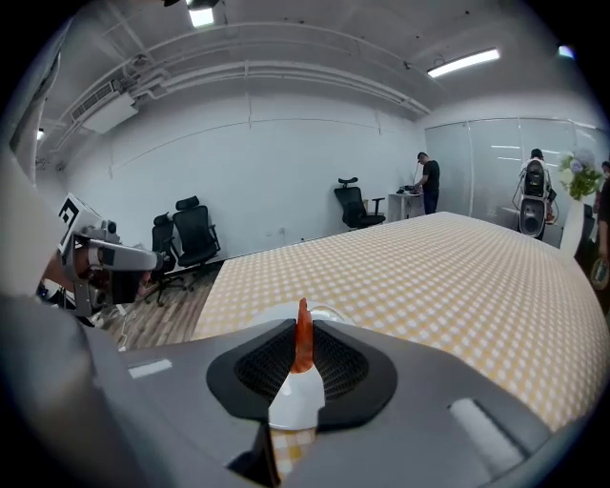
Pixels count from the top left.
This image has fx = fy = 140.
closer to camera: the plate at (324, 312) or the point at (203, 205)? The plate at (324, 312) is the nearer one.
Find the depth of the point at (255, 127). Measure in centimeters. Maybe 171.4 centimeters.
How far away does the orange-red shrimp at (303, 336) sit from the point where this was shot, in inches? 3.5 inches or so.
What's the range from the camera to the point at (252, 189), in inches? Depth: 78.1 inches.
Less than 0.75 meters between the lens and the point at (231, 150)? no
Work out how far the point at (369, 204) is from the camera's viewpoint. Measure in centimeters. The depth is 262.6 centimeters.
